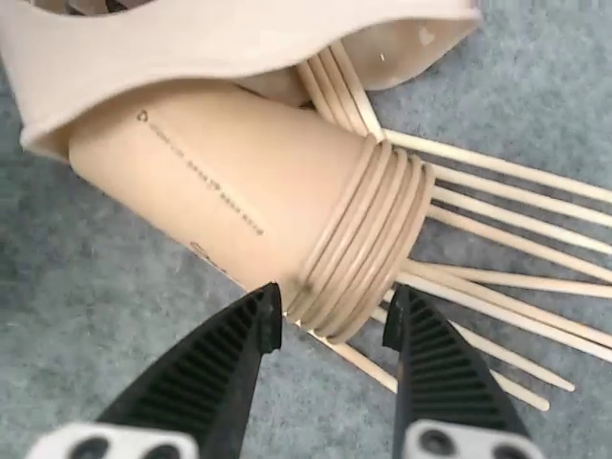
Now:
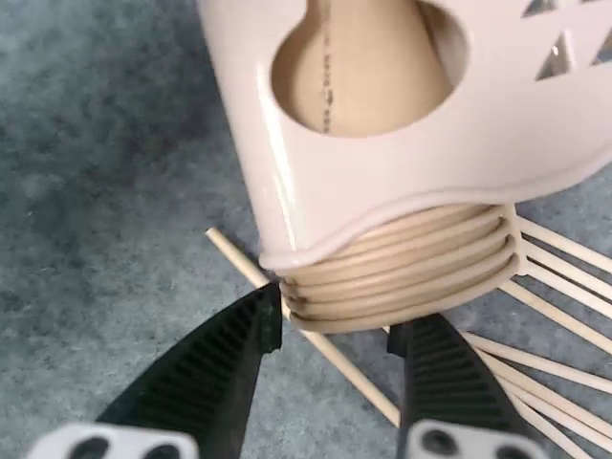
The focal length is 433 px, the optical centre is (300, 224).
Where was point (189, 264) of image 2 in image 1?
[98, 226]
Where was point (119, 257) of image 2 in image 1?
[28, 231]
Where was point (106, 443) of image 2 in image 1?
on the gripper
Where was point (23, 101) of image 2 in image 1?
out of view
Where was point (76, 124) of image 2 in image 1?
out of view
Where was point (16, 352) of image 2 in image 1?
out of view
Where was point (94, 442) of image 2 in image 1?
on the gripper
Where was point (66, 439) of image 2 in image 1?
on the gripper
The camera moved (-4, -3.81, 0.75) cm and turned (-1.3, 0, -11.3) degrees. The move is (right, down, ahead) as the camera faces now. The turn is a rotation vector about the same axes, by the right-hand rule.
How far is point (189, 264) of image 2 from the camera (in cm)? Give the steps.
In image 1: (98, 226)
Lens distortion: small
Without the rotation = (98, 226) rotated by (1.3, 0, 11.3) degrees = (102, 177)
Disparity in x = 102 − 189 = -87 px
Pixels from centre = 102 − 300 = -198 px
Depth = (focal length × move right − pixels from centre × move ahead) ÷ disparity = (433 × (-4) − (-198) × 0.75) ÷ (-87) = (-1732 − (-148.5)) ÷ (-87) = -1583.5 ÷ (-87) = 18.2 cm
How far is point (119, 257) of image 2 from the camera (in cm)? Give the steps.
In image 1: (28, 231)
Lens distortion: small
Without the rotation = (28, 231) rotated by (1.3, 0, 11.3) degrees = (33, 168)
Disparity in y = 168 − 257 = -89 px
Pixels from centre = 168 − 224 = -56 px
Depth = (focal length × move down − pixels from centre × move ahead) ÷ disparity = (433 × (-3.81) − (-56) × 0.75) ÷ (-89) = (-1649.73 − (-42)) ÷ (-89) = -1607.73 ÷ (-89) = 18.1 cm
